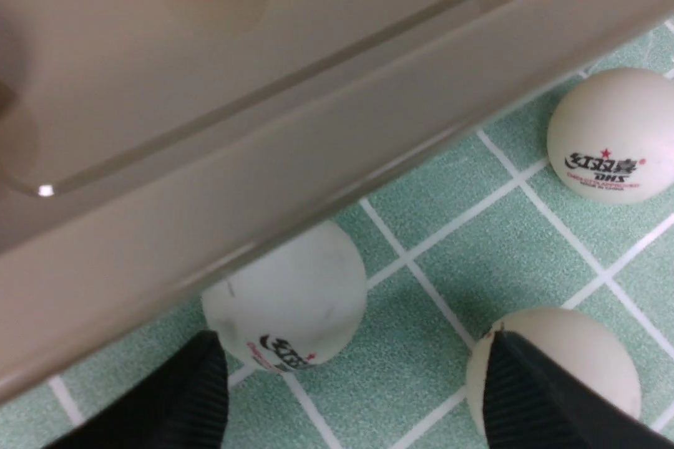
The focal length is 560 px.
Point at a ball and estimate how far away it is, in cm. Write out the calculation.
Pixel: (621, 139)
Edges: (622, 68), (622, 203)
Size in pixels = 203 - 68 = 135 px
Real size ≈ 3.8 cm
Depth = focal length × real size / size in pixels = 560 × 3.8 / 135 = 15.8 cm
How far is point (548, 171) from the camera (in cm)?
18.3
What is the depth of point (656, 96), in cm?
15.1
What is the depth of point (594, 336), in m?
0.13
